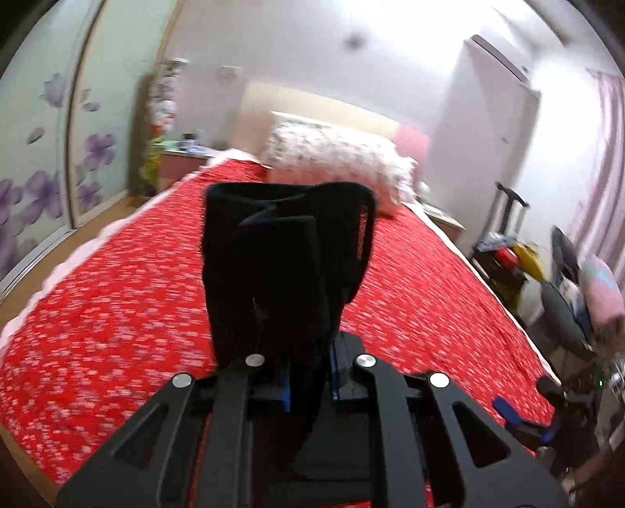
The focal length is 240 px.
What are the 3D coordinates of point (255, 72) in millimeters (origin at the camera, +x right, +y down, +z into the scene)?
(-428, -1376, 1385)

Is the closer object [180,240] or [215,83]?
[180,240]

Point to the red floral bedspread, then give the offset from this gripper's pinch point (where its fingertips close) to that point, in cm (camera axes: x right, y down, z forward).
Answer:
(109,297), offset (-37.5, 4.3, 19.1)

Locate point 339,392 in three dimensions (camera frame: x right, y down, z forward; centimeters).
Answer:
(0.9, 4.2, 6.5)

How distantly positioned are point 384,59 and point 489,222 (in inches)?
61.50

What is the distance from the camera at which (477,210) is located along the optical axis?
6.225 feet

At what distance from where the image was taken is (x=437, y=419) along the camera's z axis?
0.161ft

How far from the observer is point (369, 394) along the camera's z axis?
0.064m

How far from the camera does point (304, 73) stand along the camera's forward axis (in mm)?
1408

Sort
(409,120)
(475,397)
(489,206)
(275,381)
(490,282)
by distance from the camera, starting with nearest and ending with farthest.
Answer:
(275,381) < (475,397) < (490,282) < (409,120) < (489,206)

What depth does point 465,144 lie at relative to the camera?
164.4cm

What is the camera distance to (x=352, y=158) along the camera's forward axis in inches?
42.02

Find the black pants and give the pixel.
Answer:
(285, 269)

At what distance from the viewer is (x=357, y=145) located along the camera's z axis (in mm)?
1086

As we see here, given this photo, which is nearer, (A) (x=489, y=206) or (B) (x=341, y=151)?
(B) (x=341, y=151)

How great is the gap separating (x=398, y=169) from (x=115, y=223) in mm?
1218

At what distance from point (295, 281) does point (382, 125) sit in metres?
1.864

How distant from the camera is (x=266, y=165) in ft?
4.470

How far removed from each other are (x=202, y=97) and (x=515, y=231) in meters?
2.853
